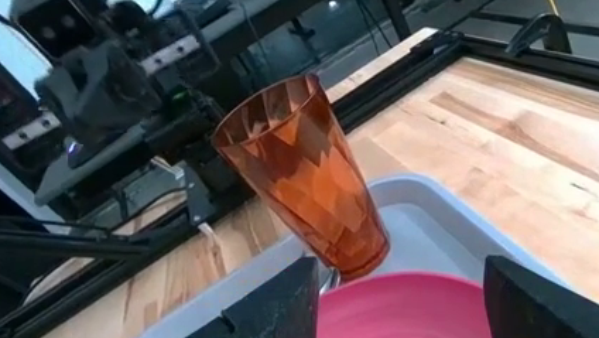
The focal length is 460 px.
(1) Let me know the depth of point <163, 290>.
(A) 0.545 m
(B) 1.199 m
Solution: A
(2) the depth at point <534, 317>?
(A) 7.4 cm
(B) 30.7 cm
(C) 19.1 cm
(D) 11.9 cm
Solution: A
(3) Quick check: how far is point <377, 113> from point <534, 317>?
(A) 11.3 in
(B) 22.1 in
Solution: B
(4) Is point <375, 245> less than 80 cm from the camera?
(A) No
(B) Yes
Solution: B
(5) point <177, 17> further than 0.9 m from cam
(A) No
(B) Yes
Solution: A
